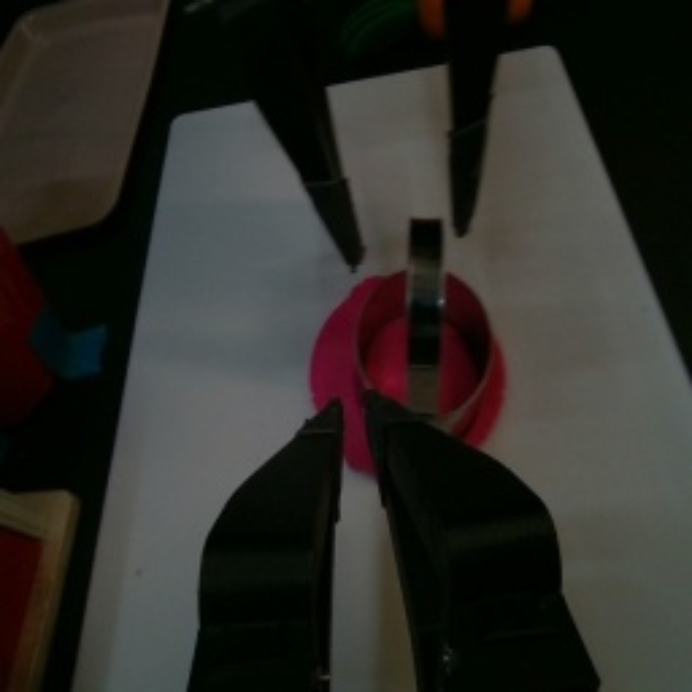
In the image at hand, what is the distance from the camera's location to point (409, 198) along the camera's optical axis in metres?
0.260

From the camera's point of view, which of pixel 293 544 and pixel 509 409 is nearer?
pixel 293 544

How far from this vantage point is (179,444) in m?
0.214

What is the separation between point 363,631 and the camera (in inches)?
6.77

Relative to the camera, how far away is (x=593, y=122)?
0.268m

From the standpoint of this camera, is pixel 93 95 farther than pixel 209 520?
Yes

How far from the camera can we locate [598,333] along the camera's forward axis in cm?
21.1

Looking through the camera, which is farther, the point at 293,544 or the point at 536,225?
the point at 536,225

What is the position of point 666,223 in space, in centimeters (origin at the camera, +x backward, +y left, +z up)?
(-23.4, -17.8, 5.4)

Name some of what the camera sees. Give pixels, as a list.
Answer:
- cutter (431, 331)

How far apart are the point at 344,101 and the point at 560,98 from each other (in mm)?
146

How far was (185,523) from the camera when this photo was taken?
0.651 feet

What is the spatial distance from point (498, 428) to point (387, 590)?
0.075 meters

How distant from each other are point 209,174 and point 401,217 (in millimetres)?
136

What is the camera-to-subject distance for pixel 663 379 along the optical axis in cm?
19.9

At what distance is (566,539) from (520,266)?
11.0 centimetres

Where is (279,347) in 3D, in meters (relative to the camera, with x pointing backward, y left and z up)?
(-0.230, 0.038, 0.002)

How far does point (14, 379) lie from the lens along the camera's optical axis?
0.658 ft
